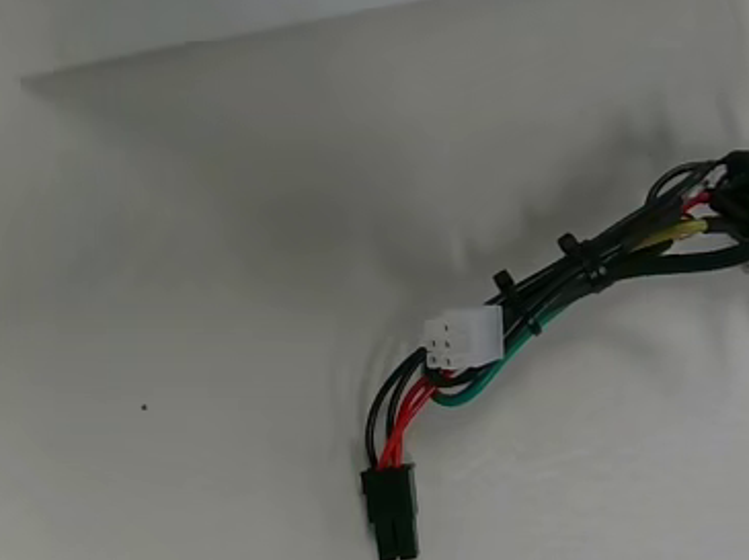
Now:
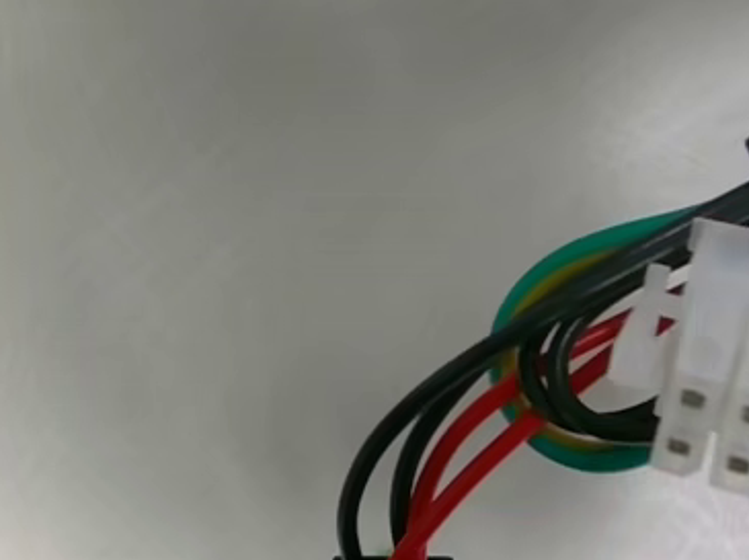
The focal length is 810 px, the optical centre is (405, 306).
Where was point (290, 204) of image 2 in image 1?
[342, 319]
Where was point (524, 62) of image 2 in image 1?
[461, 246]
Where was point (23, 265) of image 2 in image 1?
[190, 356]
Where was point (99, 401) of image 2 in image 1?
[229, 433]
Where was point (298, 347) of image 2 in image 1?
[346, 397]
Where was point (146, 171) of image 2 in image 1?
[264, 304]
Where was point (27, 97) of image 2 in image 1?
[200, 266]
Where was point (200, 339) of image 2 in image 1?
[290, 395]
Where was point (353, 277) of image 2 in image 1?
[376, 358]
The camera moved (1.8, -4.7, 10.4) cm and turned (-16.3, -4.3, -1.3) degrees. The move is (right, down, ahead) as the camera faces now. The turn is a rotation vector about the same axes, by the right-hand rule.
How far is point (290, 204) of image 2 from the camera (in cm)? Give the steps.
Match in image 1: (342, 319)
Lens distortion: small
Without the rotation = (342, 319) rotated by (16.3, 4.3, 1.3) degrees = (405, 83)
Disparity in y = 83 - 204 = -121 px
Pixels from centre = 83 - 306 = -223 px
Depth = (focal length * move down - pixels from centre * move ahead) / disparity = (810 * (-4.7) - (-223) * 10.4) / (-121) = (-3807 - (-2319.2)) / (-121) = -1487.8 / (-121) = 12.3 cm
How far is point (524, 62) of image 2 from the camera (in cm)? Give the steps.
Match in image 1: (461, 246)
Lens distortion: small
Without the rotation = (461, 246) rotated by (16.3, 4.3, 1.3) degrees = (533, 3)
Disparity in y = 3 - 62 = -59 px
Pixels from centre = 3 - 306 = -303 px
Depth = (focal length * move down - pixels from centre * move ahead) / disparity = (810 * (-4.7) - (-303) * 10.4) / (-59) = (-3807 - (-3151.2)) / (-59) = -655.8 / (-59) = 11.1 cm
